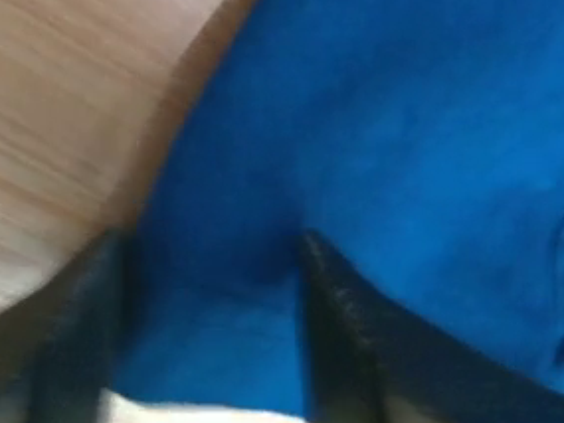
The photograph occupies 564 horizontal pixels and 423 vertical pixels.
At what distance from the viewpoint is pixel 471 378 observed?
8.3 centimetres

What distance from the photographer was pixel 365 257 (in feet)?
0.543

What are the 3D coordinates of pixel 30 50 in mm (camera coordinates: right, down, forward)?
(-41, -26, 120)

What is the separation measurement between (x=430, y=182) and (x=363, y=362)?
8.0 centimetres

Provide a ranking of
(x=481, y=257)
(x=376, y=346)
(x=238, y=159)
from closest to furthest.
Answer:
1. (x=376, y=346)
2. (x=238, y=159)
3. (x=481, y=257)

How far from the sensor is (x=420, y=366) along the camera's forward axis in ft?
0.286

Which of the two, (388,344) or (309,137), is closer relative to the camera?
(388,344)

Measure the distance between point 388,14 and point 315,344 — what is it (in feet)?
0.192

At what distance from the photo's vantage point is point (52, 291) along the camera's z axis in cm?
10.8

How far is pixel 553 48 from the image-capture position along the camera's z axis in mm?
155

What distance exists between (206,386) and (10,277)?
4.7cm

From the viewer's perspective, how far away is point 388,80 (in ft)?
0.469

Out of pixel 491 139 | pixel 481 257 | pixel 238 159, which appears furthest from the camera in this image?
pixel 481 257

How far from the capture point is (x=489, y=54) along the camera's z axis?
149 mm

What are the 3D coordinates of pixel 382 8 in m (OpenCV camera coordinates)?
(0.018, -0.036, 0.135)

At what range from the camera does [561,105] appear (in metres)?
0.164

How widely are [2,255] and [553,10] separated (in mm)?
114

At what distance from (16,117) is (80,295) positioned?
3.7 cm

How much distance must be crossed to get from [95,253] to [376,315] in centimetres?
4.9

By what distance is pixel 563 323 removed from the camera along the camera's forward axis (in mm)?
203

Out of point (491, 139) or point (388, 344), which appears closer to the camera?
point (388, 344)

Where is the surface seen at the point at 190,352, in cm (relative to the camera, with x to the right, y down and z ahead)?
(-1.8, 2.8, 15.5)

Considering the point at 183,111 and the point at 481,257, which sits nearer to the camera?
the point at 183,111
